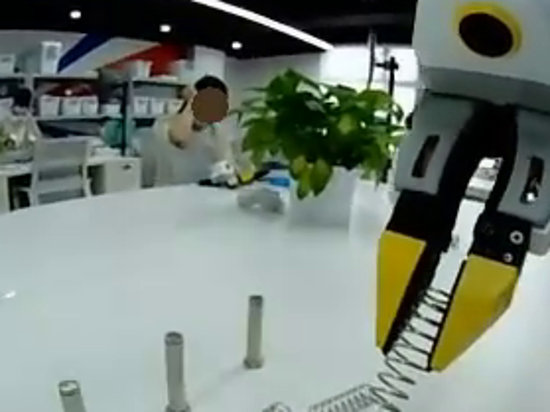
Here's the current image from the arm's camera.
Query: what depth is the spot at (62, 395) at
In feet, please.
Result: Somewhere near 0.5 ft.
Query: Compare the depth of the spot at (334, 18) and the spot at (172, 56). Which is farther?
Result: The farther one is the spot at (172, 56).
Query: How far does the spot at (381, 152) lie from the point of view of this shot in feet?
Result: Roughly 2.8 ft.
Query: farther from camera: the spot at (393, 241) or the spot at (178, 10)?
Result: I think the spot at (178, 10).
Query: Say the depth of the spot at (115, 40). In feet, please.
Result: 19.2 ft from the camera.
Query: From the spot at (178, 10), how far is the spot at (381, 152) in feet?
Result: roughly 19.4 ft
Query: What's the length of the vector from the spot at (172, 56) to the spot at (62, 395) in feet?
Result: About 23.1 ft.
